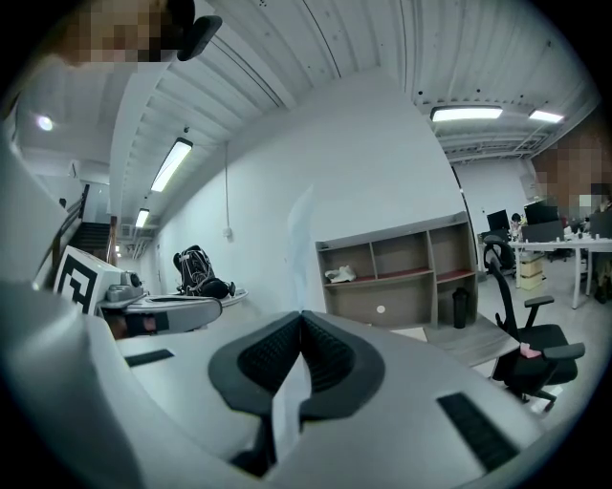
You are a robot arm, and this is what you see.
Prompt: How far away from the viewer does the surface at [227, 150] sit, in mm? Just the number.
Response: 1566

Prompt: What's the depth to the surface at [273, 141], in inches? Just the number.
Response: 48.5

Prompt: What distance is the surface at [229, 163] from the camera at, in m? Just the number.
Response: 1.510

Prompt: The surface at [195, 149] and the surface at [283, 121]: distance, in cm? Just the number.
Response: 134.9

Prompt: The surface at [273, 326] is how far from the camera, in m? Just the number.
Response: 0.080

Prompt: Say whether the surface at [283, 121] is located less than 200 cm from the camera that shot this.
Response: Yes

